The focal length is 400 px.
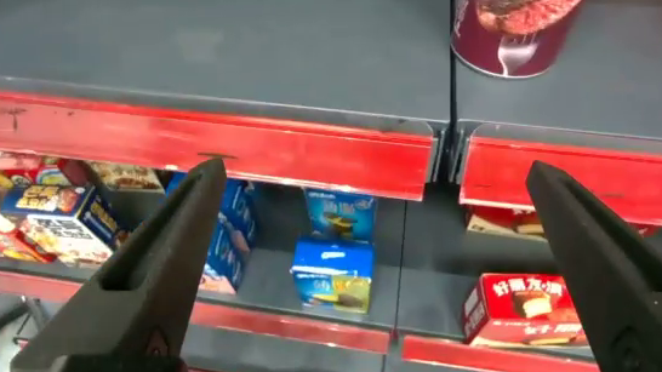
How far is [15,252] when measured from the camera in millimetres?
609

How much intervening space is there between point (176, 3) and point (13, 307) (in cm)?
113.3

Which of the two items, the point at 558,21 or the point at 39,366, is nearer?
the point at 39,366

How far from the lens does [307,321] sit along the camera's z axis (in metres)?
0.540

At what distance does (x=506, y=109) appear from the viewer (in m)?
0.208

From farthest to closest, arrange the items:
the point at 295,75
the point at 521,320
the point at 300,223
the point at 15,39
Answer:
the point at 300,223 → the point at 521,320 → the point at 15,39 → the point at 295,75

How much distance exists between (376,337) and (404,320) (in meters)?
0.044

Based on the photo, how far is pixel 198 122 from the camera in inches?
9.15

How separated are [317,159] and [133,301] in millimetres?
160

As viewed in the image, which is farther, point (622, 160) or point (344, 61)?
point (344, 61)

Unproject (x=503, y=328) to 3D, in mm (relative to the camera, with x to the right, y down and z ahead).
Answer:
(200, 166, 447)

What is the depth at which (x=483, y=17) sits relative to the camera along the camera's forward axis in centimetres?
20.5

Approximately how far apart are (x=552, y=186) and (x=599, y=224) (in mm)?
17

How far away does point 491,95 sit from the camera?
21.5 cm

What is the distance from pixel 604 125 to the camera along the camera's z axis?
0.647 feet

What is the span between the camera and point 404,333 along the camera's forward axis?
0.531 metres

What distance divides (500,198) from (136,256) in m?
0.187

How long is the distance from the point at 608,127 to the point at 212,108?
216mm

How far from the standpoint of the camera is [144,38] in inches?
10.68

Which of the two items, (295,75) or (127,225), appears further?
(127,225)

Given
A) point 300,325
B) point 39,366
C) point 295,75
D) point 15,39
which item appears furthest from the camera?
point 300,325

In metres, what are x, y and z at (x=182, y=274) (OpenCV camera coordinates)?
(-0.034, 0.020, 0.093)

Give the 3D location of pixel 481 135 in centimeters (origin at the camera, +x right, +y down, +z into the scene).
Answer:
(7.8, -2.6, 20.1)
